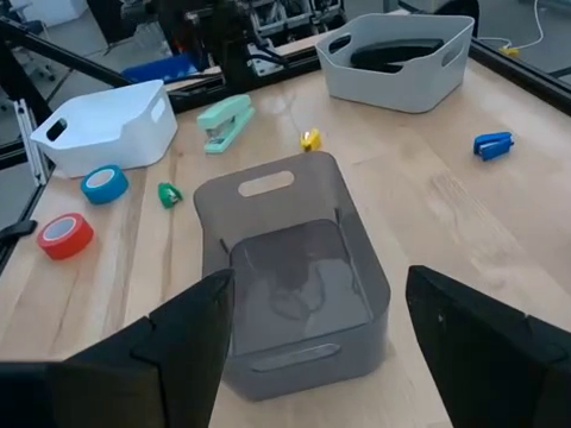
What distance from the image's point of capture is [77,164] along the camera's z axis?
1.971 ft

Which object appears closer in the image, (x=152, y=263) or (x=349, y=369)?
(x=349, y=369)

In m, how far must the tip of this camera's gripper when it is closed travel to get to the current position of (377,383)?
0.208

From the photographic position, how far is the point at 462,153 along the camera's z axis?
0.446 meters

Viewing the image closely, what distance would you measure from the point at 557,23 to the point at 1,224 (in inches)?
145.91

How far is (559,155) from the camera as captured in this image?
0.407m

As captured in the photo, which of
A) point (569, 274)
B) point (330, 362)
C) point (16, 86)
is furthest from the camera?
point (16, 86)

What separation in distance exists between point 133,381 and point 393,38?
65.2cm

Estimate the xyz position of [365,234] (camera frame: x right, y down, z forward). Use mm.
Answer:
(62, 16, 299)

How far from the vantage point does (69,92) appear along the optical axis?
331.4 centimetres

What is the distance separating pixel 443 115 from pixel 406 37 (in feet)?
0.531

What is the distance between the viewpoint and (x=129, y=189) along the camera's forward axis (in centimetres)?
55.9

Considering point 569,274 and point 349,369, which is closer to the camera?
point 349,369

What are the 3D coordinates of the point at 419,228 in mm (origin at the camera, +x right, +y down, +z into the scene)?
(131, 15, 379)

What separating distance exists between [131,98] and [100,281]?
0.338 metres

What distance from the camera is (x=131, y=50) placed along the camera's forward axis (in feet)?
12.465

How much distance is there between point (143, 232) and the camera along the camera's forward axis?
0.477 metres

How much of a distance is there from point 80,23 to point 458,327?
18.442 feet

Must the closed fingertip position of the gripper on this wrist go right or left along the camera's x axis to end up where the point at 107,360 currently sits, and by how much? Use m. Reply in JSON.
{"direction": "left", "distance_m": 0.036}

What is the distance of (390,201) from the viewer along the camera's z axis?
1.364 feet

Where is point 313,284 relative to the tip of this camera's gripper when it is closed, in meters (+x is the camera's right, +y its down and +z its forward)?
(0.016, 0.046, 0.249)

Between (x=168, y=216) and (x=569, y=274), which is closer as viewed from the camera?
(x=569, y=274)

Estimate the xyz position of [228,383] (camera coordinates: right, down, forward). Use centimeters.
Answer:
(-3.8, 11.5, 26.0)

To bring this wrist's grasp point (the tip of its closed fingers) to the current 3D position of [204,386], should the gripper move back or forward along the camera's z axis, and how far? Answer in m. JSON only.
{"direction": "back", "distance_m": 0.031}

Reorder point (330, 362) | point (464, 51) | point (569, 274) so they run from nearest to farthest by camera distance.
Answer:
point (330, 362) < point (569, 274) < point (464, 51)

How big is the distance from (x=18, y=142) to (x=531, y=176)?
2.775 feet

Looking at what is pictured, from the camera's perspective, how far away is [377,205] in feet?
1.371
